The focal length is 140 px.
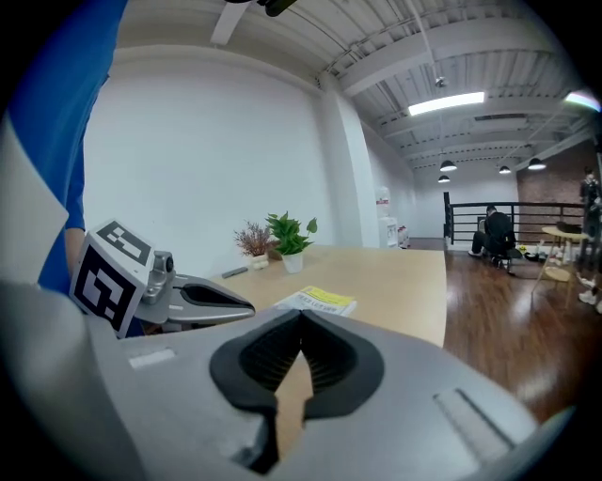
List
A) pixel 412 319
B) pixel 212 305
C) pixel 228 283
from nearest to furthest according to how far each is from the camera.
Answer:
pixel 212 305
pixel 412 319
pixel 228 283

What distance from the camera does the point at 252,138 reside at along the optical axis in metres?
0.929

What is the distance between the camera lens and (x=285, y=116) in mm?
1113

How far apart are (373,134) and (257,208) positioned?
316.0cm

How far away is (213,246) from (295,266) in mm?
549

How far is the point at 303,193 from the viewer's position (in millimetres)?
1277

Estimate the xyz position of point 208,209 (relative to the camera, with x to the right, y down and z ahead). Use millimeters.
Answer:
(-589, -190, 774)

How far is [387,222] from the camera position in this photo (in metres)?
1.888

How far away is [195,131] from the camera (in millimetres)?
659

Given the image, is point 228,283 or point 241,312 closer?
point 241,312

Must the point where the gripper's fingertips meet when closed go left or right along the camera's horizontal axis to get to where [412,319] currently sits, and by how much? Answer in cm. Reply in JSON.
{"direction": "right", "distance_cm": 25.1}

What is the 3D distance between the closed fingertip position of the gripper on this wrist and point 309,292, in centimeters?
35.4

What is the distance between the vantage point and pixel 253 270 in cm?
80.7

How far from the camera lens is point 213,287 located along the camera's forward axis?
172 millimetres

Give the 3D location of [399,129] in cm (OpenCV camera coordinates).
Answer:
(221.2, -255.6, 240.1)

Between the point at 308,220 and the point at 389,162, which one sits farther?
the point at 389,162

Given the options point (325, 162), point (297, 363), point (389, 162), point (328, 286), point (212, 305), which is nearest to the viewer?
point (212, 305)

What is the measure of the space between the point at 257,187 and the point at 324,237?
2.756 feet

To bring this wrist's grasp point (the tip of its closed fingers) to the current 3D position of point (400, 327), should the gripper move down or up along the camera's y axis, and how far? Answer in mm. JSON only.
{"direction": "down", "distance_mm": 133}

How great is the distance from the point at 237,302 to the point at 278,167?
1.162 metres

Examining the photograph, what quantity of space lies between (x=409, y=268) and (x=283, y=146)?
1288 millimetres

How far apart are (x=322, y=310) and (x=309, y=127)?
1728mm

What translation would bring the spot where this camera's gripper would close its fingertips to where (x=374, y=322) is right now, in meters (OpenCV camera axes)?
(0.167, 0.134, 0.166)

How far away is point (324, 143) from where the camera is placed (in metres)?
1.480

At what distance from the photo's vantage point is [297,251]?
0.655m

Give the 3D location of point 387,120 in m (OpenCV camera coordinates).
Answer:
(1.932, -2.755, 2.414)

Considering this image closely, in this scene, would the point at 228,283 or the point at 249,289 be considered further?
the point at 228,283
